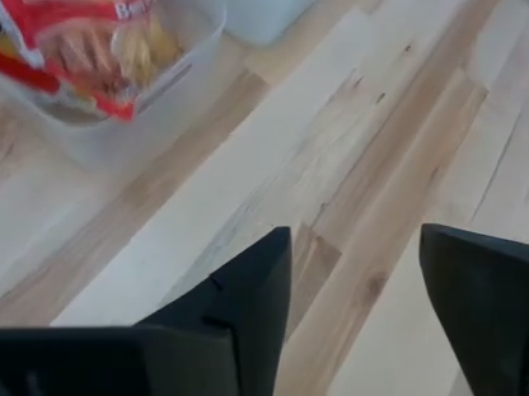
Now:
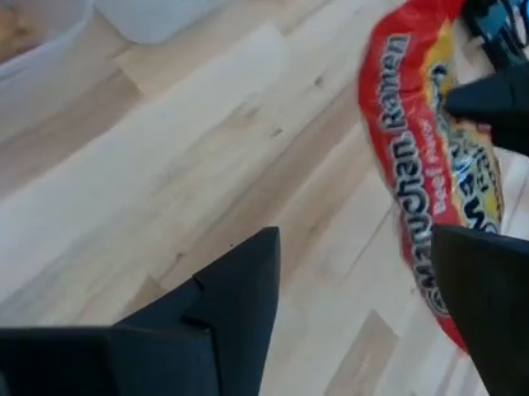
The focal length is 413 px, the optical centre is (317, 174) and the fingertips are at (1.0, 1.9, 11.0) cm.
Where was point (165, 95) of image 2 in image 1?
[286, 81]
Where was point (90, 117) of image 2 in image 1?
[234, 108]
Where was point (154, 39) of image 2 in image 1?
[268, 39]
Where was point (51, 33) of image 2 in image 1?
[202, 37]
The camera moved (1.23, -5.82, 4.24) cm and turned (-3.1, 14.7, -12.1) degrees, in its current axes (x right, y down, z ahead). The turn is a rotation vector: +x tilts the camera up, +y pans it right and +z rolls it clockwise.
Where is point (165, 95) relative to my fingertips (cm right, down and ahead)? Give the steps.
Match in image 1: (286, 81)
Lens distortion: small
Without the rotation = (286, 81) rotated by (3.1, -14.7, 12.1) degrees = (199, 36)
Shift in y = 36 - 95 = -59 px
Pixels from centre = 36 - 174 = -138 px
Depth = (focal length * move down - pixels from centre * move ahead) / shift = (413 * (-5.82) - (-138) * 4.24) / (-59) = (-2403.66 - (-585.12)) / (-59) = -1818.54 / (-59) = 30.8 cm
Right of the camera = (x - centre x) * depth / focal length = (165 - 317) * 30.8 / 413 = -11.3 cm
Down from the camera = (y - centre y) * depth / focal length = (95 - 174) * 30.8 / 413 = -5.9 cm
Offset = (right, down, depth) - fingertips = (-11.3, -5.9, 30.8) - (1.0, 1.9, 11.0) = (-12.3, -7.8, 19.8) cm
Between the fingers? no
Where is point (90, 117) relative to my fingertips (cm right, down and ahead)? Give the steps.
Match in image 1: (234, 108)
Lens distortion: small
Without the rotation = (234, 108) rotated by (3.1, -14.7, 12.1) degrees = (135, 49)
Shift in y = 49 - 117 = -68 px
Pixels from centre = 49 - 174 = -125 px
Depth = (focal length * move down - pixels from centre * move ahead) / shift = (413 * (-5.82) - (-125) * 4.24) / (-68) = (-2403.66 - (-530)) / (-68) = -1873.66 / (-68) = 27.6 cm
Right of the camera = (x - centre x) * depth / focal length = (90 - 317) * 27.6 / 413 = -15.2 cm
Down from the camera = (y - centre y) * depth / focal length = (117 - 174) * 27.6 / 413 = -3.8 cm
Offset = (right, down, depth) - fingertips = (-15.2, -3.8, 27.6) - (1.0, 1.9, 11.0) = (-16.2, -5.7, 16.6) cm
Between the fingers? no
